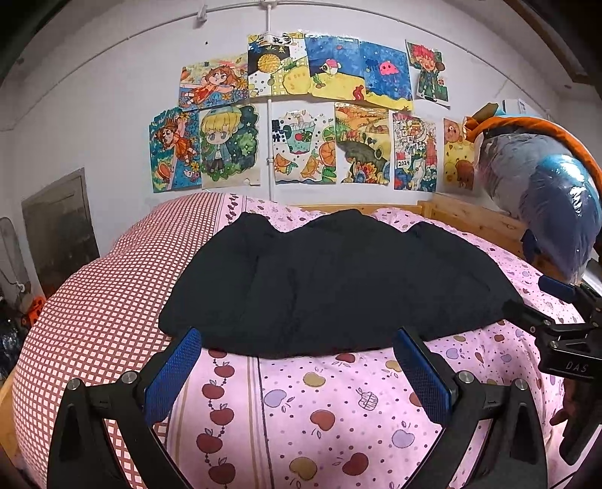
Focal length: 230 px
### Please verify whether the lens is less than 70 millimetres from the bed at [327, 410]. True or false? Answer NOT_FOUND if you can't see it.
false

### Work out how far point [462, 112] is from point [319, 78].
811 millimetres

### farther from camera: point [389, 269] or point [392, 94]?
point [392, 94]

